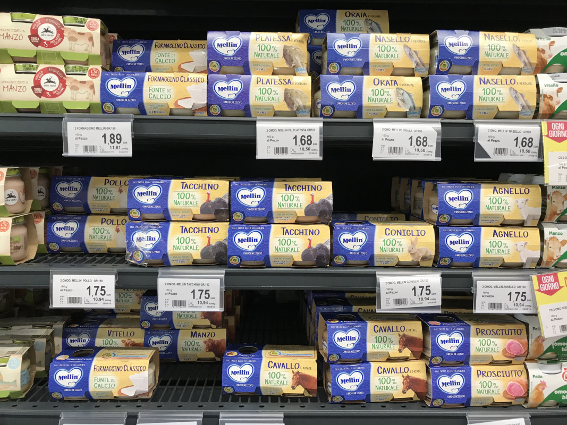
> The baby food package seen at [481, 203] is how far from the white price tag seen at [406, 140]?
A) 5 in
B) 1 in
C) 10 in
D) 2 in
A
> Estimate the actual length of the baby food package seen at [481, 203].
A) 10 in
B) 5 in
B
> how big is the white price tag seen at [406, 140] lengthwise
A) 3 in
B) 2 in
A
